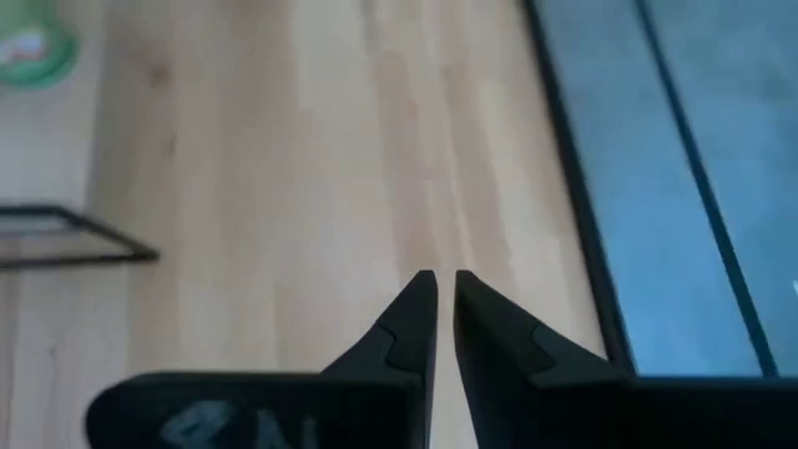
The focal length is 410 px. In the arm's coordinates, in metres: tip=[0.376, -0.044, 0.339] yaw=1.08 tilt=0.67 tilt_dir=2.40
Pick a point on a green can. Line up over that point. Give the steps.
Green can: pixel (38, 41)
Spot straight below the gripper: (345, 331)
Error right in the picture ≈ -0.232 m
Error up in the picture ≈ 0.186 m
Picture right, in the arm's axes = (cos(yaw), sin(yaw)) = (cos(1.08), sin(1.08)) = (0.471, 0.882)
Picture up, in the arm's axes = (-sin(yaw), cos(yaw)) = (-0.882, 0.471)
Move = error right * picture right + error up * picture up = -0.232 * (0.471, 0.882) + 0.186 * (-0.882, 0.471) = (-0.273, -0.117) m
Target = tip + move = (0.376, -0.044) + (-0.273, -0.117) = (0.103, -0.161) m
Distance to move = sqrt((-0.273)^2 + (-0.117)^2) = 0.297 m
Lined up already (within 0.02 m)? 0.297 >= 0.02, so no
